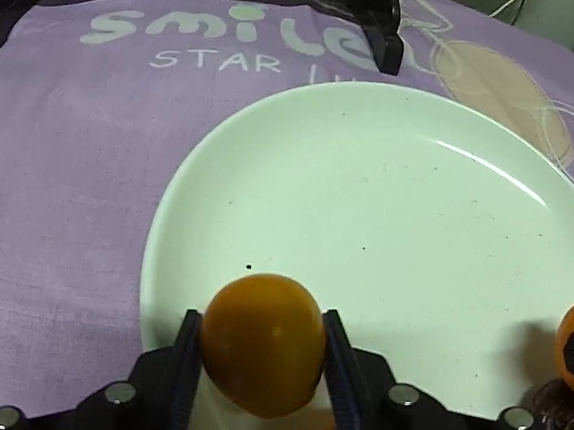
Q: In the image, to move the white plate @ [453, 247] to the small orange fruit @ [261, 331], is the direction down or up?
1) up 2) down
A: 2) down
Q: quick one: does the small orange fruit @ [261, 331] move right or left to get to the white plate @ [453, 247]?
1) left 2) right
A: 2) right
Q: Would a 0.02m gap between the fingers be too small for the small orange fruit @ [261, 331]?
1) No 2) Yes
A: 2) Yes
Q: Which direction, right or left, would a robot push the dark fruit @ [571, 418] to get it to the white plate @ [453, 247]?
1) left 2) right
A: 1) left
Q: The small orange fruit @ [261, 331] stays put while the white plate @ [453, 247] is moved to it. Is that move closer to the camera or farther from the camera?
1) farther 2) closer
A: 2) closer
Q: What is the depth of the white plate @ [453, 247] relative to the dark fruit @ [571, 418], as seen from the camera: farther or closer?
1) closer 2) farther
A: 2) farther
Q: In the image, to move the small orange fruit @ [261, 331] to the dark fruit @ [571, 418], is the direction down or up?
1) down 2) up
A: 1) down
